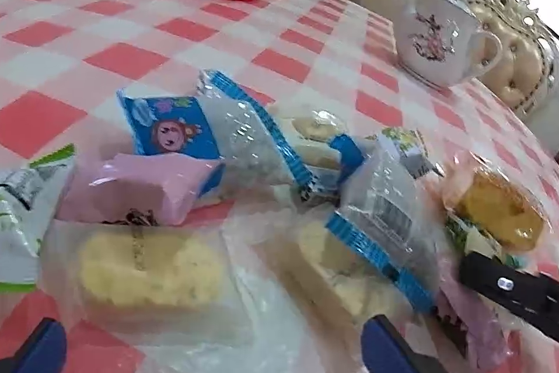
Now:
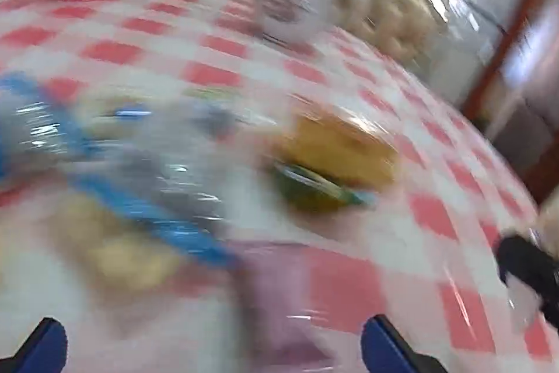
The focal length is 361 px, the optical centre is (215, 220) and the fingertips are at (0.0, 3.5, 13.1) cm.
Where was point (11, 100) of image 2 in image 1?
[220, 104]
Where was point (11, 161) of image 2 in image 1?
[232, 175]
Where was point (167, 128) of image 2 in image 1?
[392, 171]
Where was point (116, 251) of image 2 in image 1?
[354, 293]
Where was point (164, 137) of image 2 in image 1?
[394, 180]
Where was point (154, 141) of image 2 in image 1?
[388, 183]
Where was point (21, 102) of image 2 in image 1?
[232, 108]
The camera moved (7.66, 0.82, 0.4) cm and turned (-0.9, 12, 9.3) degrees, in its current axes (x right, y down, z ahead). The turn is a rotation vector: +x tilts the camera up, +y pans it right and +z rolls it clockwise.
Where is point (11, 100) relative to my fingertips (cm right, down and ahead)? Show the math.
In image 1: (220, 104)
Lens distortion: too large to triangulate
Depth ≈ 17.4 cm
Right of the camera ≈ -11.7 cm
Down from the camera ≈ -6.8 cm
Offset = (right, down, depth) − fingertips = (-11.7, -6.8, 17.4) − (0.0, 3.5, 13.1) = (-11.7, -10.3, 4.3) cm
Between the fingers? no
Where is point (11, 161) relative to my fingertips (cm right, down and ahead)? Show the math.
In image 1: (232, 175)
Lens distortion: too large to triangulate
Depth ≈ 16.7 cm
Right of the camera ≈ -10.8 cm
Down from the camera ≈ -3.1 cm
Offset = (right, down, depth) − fingertips = (-10.8, -3.1, 16.7) − (0.0, 3.5, 13.1) = (-10.8, -6.6, 3.6) cm
Between the fingers? no
